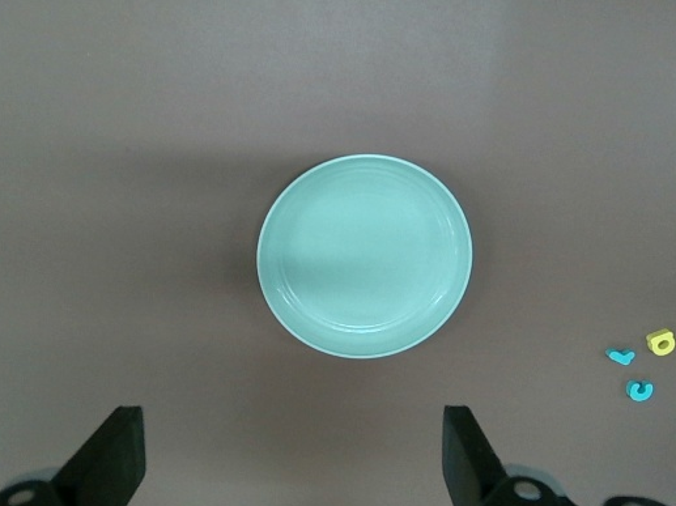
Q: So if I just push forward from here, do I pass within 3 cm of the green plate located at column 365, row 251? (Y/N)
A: N.
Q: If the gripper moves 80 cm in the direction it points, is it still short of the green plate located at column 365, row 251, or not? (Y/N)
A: N.
